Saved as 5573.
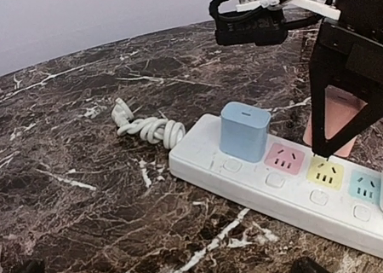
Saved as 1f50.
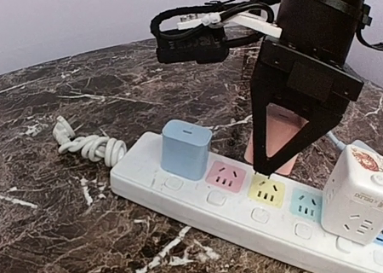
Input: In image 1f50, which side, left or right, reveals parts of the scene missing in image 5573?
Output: right
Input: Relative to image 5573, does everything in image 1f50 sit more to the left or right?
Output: left
